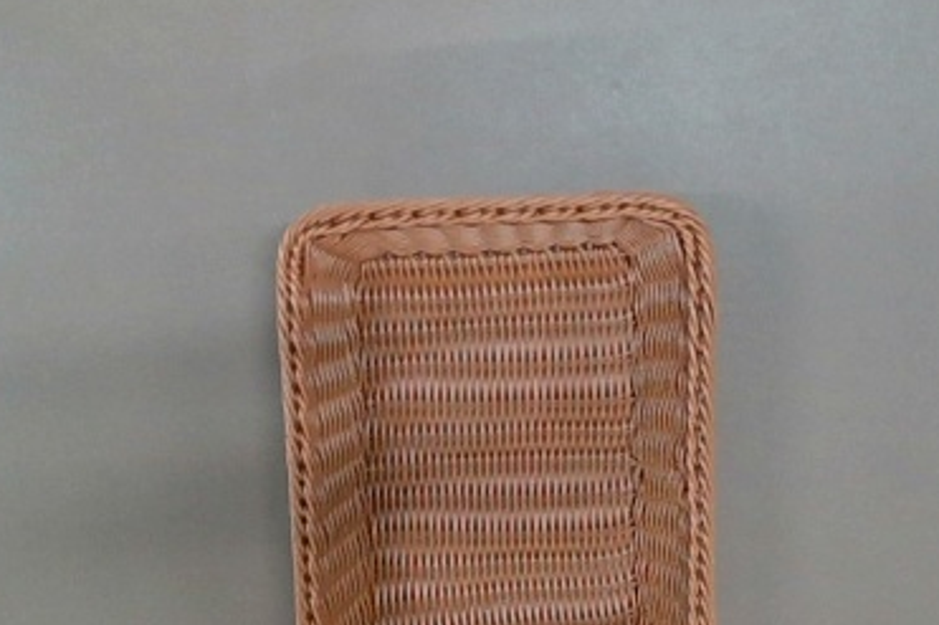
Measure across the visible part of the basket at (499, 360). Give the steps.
Physical size ≈ 24.0 cm
Edge pixels: (293, 487), (710, 478)
Size in pixels = √((710 − 293)² + (487 − 478)²) = 417 px
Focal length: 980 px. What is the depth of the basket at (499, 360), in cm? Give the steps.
Depth = focal length × physical size / size in pixels = 980 × 24.0 / 417 = 56.4 cm
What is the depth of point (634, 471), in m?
0.614
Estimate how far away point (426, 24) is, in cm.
58.5
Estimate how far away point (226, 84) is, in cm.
59.2
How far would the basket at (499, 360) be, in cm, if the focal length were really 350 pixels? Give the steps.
Depth = focal length × physical size / size in pixels = 350 × 24.0 / 417 = 20.1 cm
